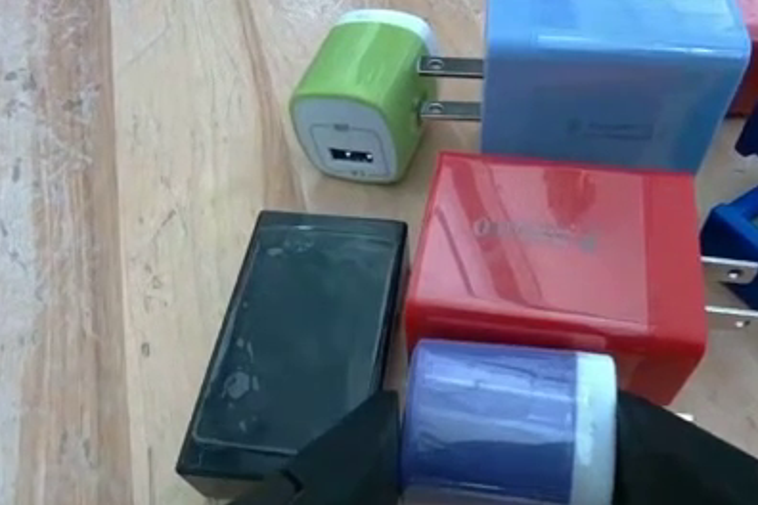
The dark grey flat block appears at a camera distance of 0.12 m.
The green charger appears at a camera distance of 0.15 m.
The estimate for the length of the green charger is 0.04 m.
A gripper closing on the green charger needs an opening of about 0.03 m.
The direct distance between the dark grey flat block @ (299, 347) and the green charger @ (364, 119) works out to 0.06 m.
